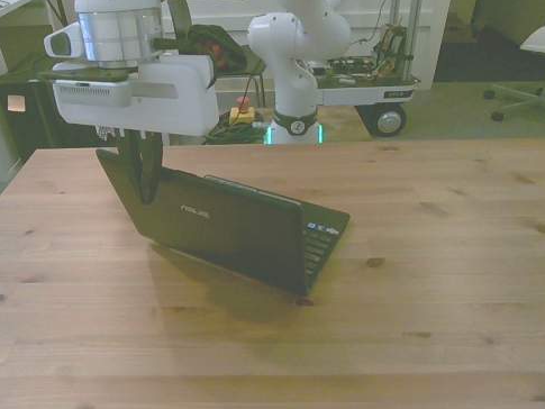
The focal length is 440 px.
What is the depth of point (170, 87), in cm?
43.8
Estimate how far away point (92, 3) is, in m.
0.404
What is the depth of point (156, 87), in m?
0.445
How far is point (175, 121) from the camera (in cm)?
44.8
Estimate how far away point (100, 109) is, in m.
0.484
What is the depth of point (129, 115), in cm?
47.0
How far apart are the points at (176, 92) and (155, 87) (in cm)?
2.5
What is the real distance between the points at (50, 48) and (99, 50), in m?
0.077
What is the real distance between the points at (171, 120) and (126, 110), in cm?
5.6
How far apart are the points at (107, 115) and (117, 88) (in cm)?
3.5
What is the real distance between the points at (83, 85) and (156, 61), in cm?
10.5
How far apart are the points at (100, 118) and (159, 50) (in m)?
0.108
